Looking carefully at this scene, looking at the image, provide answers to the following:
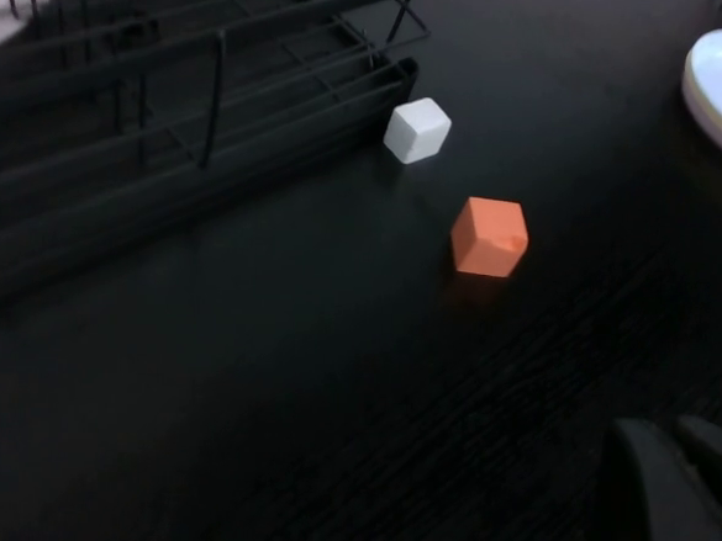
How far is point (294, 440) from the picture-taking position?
38.1 centimetres

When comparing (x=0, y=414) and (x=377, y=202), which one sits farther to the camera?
(x=377, y=202)

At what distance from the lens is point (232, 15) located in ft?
1.974

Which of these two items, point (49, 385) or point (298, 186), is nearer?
point (49, 385)

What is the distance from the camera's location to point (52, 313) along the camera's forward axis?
15.58 inches

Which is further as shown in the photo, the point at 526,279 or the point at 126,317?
the point at 526,279

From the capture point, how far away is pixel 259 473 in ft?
1.194

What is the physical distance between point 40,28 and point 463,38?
1.172 ft

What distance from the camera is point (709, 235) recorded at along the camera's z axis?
0.585 meters

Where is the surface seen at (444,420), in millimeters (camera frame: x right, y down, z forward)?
(47, 84, 412)

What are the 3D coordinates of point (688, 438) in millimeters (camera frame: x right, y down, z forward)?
(45, 23, 102)

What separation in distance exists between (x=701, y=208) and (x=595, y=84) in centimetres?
15.9

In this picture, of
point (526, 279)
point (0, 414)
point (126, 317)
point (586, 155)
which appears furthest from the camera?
point (586, 155)

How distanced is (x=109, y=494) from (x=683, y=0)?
0.821 metres

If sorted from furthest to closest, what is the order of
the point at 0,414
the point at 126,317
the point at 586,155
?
1. the point at 586,155
2. the point at 126,317
3. the point at 0,414

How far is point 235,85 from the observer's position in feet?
1.800

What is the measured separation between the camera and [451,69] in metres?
0.644

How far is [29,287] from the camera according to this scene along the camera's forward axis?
1.310ft

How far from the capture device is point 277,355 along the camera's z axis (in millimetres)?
414

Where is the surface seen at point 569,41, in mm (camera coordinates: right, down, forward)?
(202, -223, 731)

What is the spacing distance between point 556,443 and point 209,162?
272 mm

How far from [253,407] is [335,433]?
4.5 centimetres
